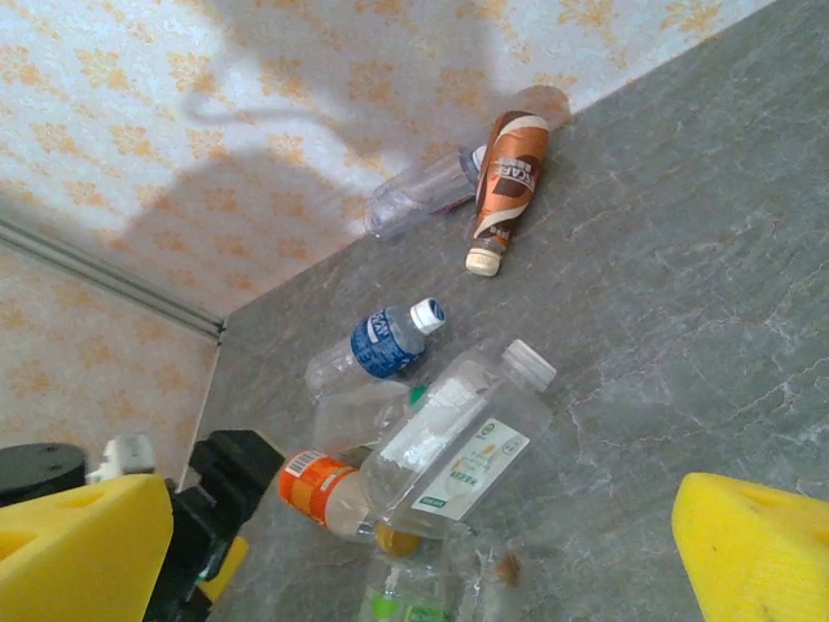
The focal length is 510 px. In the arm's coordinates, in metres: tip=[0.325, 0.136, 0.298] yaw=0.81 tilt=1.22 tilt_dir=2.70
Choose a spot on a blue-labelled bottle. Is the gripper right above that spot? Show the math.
Blue-labelled bottle: pixel (386, 342)
Going straight down, the gripper lands at: (768, 618)
Gap right in the image ≈ -0.232 m
Gap up in the image ≈ 0.239 m
Image right, in the arm's axes = (cos(yaw), sin(yaw)) = (cos(0.81), sin(0.81)) = (0.689, 0.724)
Image up, in the arm's axes = (-sin(yaw), cos(yaw)) = (-0.724, 0.689)
Move = gap right × image right + gap up × image up = -0.232 × (0.689, 0.724) + 0.239 × (-0.724, 0.689) = (-0.333, -0.003) m
Target = tip + move = (0.325, 0.136) + (-0.333, -0.003) = (-0.008, 0.133) m
Distance to move = √((-0.333)² + (-0.003)²) = 0.333 m
Lined up (within 0.02 m)? 0.333 ≥ 0.02, so no
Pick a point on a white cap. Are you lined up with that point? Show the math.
White cap: pixel (428, 314)
Going straight down, the gripper lands at: (768, 618)
Gap right in the image ≈ -0.187 m
Gap up in the image ≈ 0.258 m
Image right, in the arm's axes = (cos(yaw), sin(yaw)) = (cos(0.81), sin(0.81)) = (0.689, 0.724)
Image up, in the arm's axes = (-sin(yaw), cos(yaw)) = (-0.724, 0.689)
Move = gap right × image right + gap up × image up = -0.187 × (0.689, 0.724) + 0.258 × (-0.724, 0.689) = (-0.316, 0.042) m
Target = tip + move = (0.325, 0.136) + (-0.316, 0.042) = (0.009, 0.178) m
Distance to move = √((-0.316)² + 0.042²) = 0.319 m
Lined up (within 0.02 m)? 0.319 ≥ 0.02, so no
